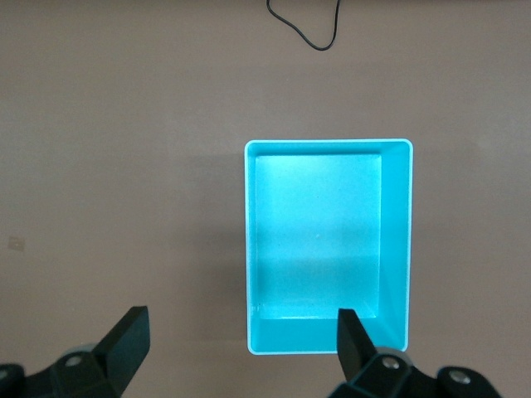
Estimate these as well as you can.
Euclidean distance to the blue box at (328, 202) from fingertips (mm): 419
